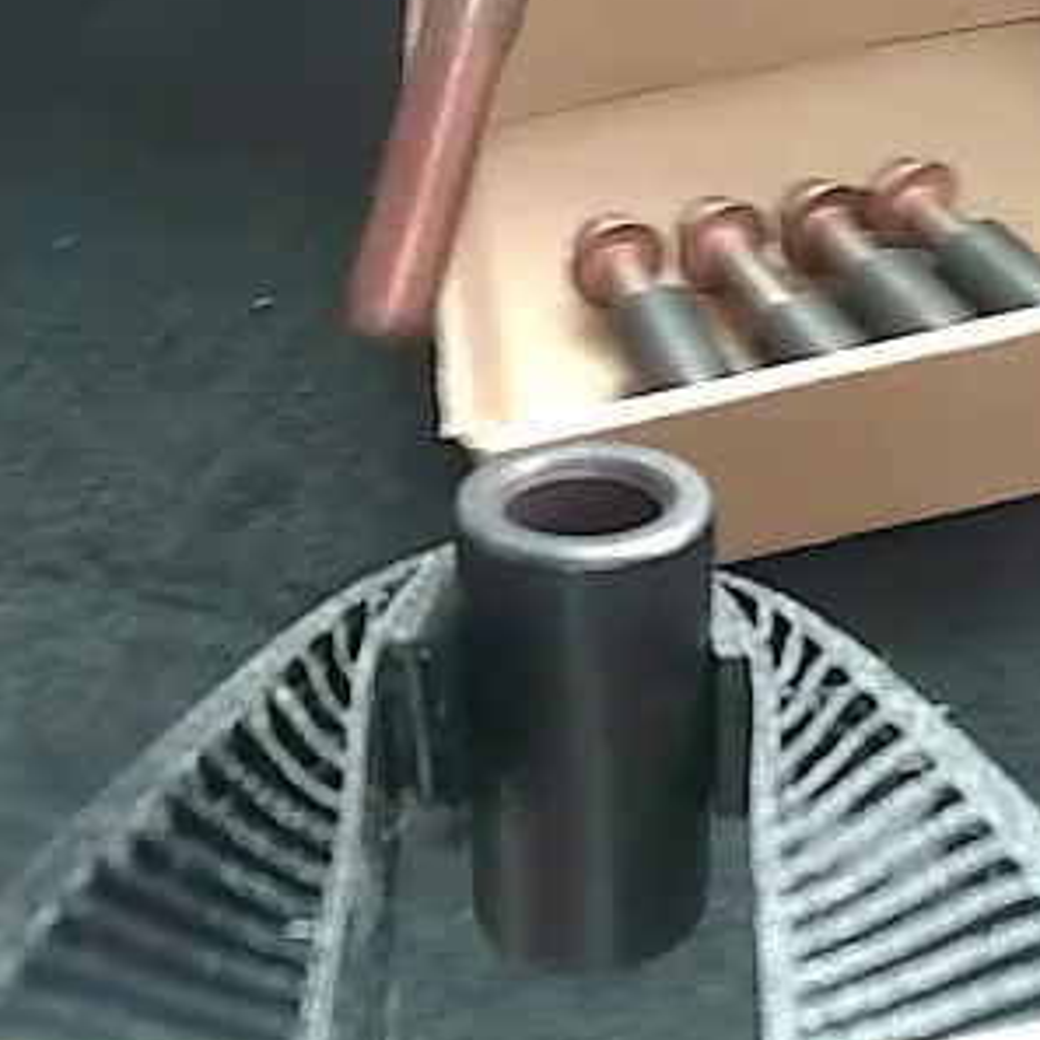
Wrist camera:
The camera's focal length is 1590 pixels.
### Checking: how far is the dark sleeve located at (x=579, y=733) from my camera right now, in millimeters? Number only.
121

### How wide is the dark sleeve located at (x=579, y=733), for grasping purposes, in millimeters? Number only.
20

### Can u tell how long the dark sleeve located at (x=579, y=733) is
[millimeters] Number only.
42

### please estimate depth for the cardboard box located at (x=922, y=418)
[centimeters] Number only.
26.0

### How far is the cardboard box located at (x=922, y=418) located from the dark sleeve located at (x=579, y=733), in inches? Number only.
5.9

